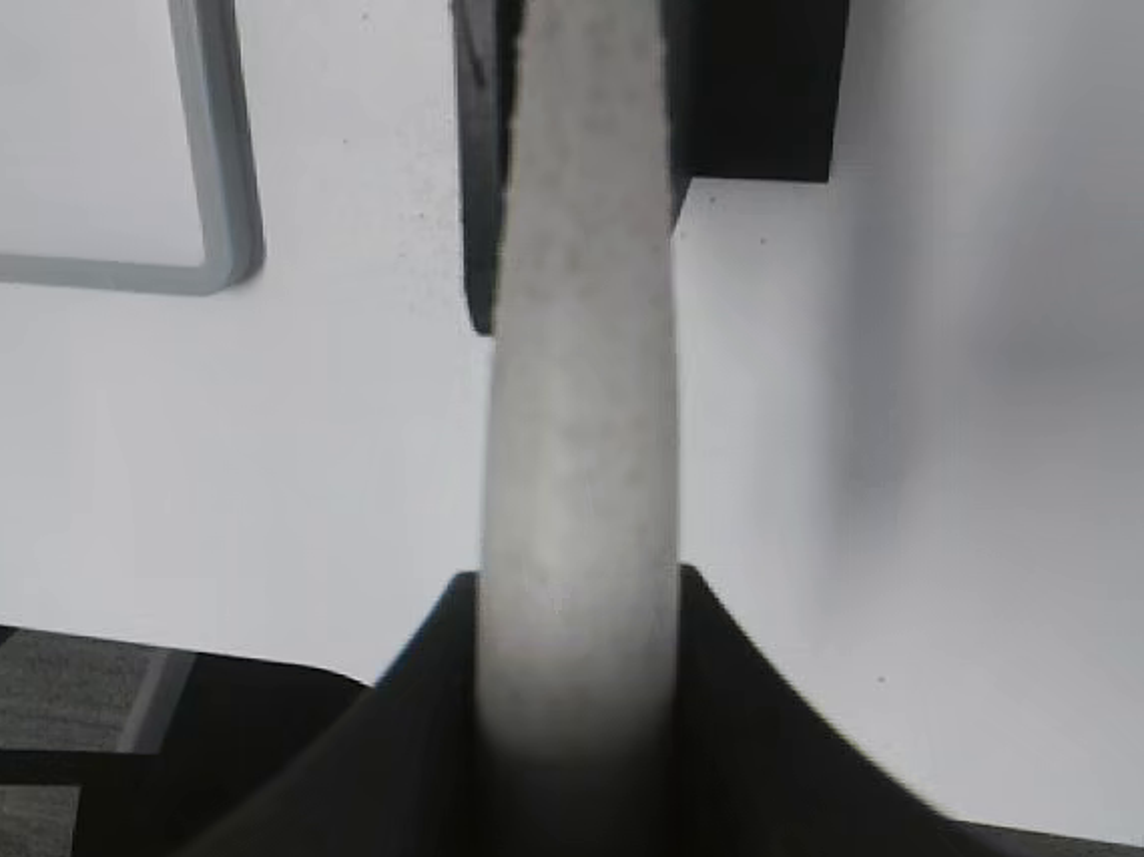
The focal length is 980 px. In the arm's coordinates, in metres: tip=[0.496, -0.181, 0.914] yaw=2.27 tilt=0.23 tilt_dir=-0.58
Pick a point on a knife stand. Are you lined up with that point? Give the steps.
Knife stand: at (755, 91)
Going straight down, the gripper lands at: (578, 651)
Error right in the picture ≈ 0.012 m
Error up in the picture ≈ 0.047 m
Picture right, in the arm's axes = (cos(yaw), sin(yaw)) = (cos(2.27), sin(2.27)) = (-0.644, 0.765)
Picture up, in the arm's axes = (-sin(yaw), cos(yaw)) = (-0.765, -0.644)
Move = error right × picture right + error up × picture up = 0.012 × (-0.644, 0.765) + 0.047 × (-0.765, -0.644) = (-0.044, -0.021) m
Goal = tip + move = (0.496, -0.181) + (-0.044, -0.021) = (0.452, -0.202) m
Length of the move = √((-0.044)² + (-0.021)²) = 0.049 m
Lined up (within 0.02 m)? 0.049 ≥ 0.02, so no
